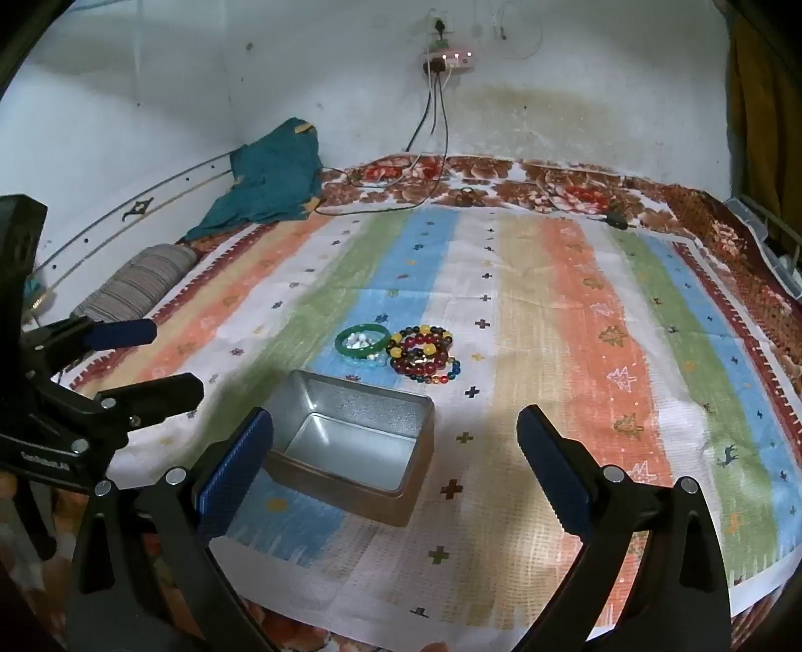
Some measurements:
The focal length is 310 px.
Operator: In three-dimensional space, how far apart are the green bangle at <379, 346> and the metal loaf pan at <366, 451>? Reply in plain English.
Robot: Around 143 mm, point to point.
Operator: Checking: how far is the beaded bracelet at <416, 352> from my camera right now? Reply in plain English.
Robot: Roughly 367 mm from the viewpoint.
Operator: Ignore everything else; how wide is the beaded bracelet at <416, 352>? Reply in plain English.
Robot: Approximately 71 mm.
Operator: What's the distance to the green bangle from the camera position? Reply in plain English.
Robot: 382 mm, roughly.
